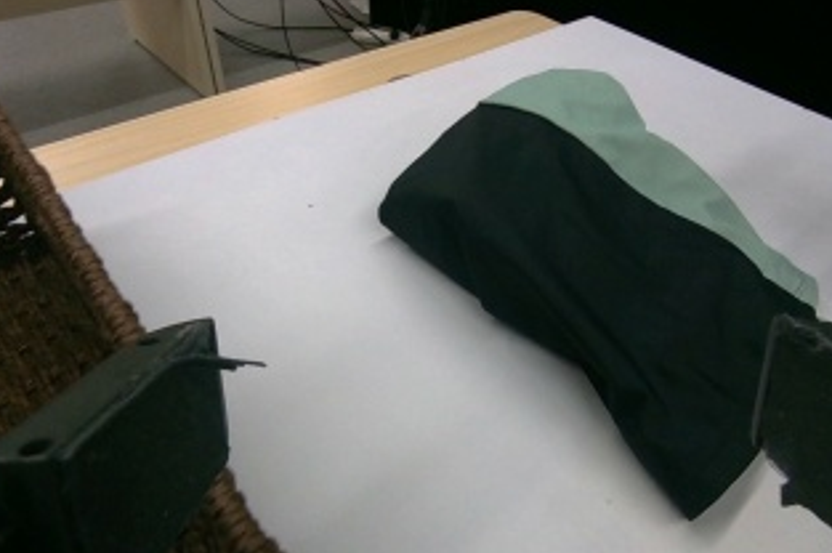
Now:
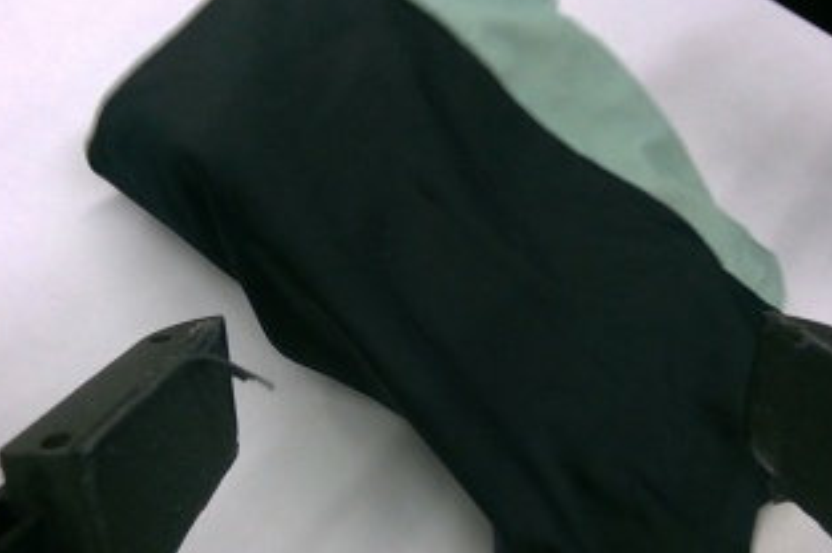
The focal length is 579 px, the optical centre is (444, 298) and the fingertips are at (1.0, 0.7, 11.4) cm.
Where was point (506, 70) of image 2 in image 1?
[613, 161]
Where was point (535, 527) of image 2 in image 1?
[633, 383]
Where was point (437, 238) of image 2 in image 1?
[577, 244]
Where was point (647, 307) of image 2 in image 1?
[708, 288]
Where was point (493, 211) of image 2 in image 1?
[608, 232]
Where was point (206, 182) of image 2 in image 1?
[452, 217]
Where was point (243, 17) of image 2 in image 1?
[467, 139]
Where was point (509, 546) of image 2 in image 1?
[617, 394]
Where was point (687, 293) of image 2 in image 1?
[737, 282]
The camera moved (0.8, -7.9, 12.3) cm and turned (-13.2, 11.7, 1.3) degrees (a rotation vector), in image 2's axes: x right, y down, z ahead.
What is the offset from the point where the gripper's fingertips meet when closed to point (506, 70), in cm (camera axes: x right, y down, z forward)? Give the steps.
Match in image 1: (613, 161)
Lens distortion: small
Without the rotation = (613, 161) rotated by (13.2, -11.7, -1.3) degrees = (494, 15)
Shift in y = 15 - 70 = -55 px
Pixels from centre = 15 - 298 = -283 px
Depth = (focal length * move down - pixels from centre * move ahead) / shift = (579 * (-7.9) - (-283) * 12.3) / (-55) = (-4574.1 - (-3480.9)) / (-55) = -1093.2 / (-55) = 19.9 cm
Right of the camera = (x - centre x) * depth / focal length = (506 - 444) * 19.9 / 579 = 2.1 cm
Down from the camera = (y - centre y) * depth / focal length = (70 - 298) * 19.9 / 579 = -7.8 cm
From the fingertips = (right, down, depth) - fingertips = (2.1, -7.8, 19.9) - (1.0, 0.7, 11.4) = (1.1, -8.5, 8.5) cm
If I closed now, would that point be between the fingertips? no
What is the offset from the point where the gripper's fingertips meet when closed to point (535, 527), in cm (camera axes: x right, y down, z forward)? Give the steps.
Match in image 1: (633, 383)
Lens distortion: small
Without the rotation = (633, 383) rotated by (13.2, -11.7, -1.3) degrees = (508, 245)
Shift in y = 245 - 527 = -282 px
Pixels from centre = 245 - 298 = -53 px
Depth = (focal length * move down - pixels from centre * move ahead) / shift = (579 * (-7.9) - (-53) * 12.3) / (-282) = (-4574.1 - (-651.9)) / (-282) = -3922.2 / (-282) = 13.9 cm
Right of the camera = (x - centre x) * depth / focal length = (535 - 444) * 13.9 / 579 = 2.2 cm
Down from the camera = (y - centre y) * depth / focal length = (527 - 298) * 13.9 / 579 = 5.5 cm
From the fingertips = (right, down, depth) - fingertips = (2.2, 5.5, 13.9) - (1.0, 0.7, 11.4) = (1.2, 4.8, 2.5) cm
If I closed now, would that point be between the fingertips? no
